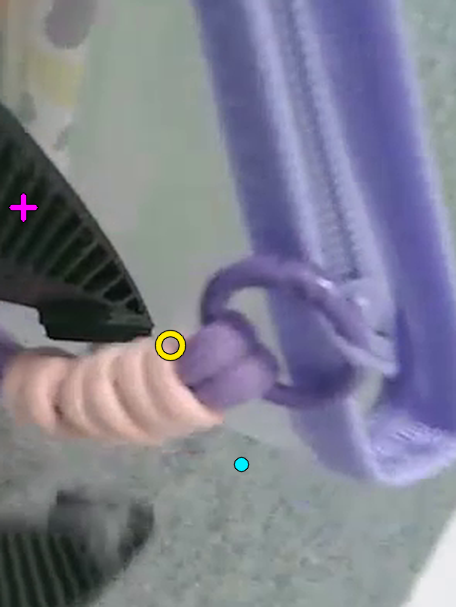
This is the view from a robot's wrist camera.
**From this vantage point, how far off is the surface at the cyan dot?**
35.6 centimetres

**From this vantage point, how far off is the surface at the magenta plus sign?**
9.7 centimetres

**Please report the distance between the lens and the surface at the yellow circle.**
10.8 centimetres

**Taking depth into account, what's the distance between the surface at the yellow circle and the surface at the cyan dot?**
26.0 centimetres

